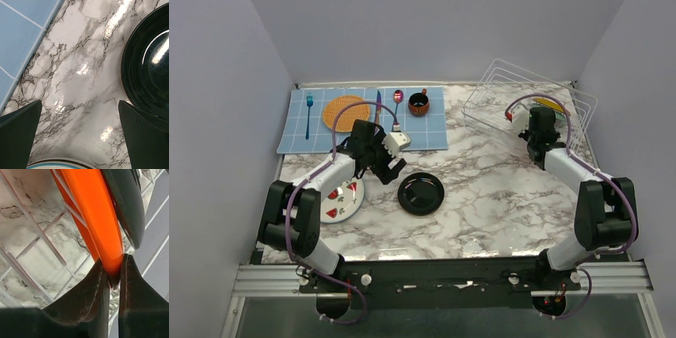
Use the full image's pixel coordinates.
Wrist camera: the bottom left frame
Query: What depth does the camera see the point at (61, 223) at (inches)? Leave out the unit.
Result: 10.7
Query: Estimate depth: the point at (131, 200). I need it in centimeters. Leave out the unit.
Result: 13.8
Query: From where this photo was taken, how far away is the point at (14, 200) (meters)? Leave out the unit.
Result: 0.231
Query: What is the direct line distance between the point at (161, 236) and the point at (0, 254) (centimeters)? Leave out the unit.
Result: 24.4
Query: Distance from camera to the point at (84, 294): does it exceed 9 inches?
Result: No
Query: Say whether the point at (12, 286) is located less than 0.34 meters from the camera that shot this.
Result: Yes
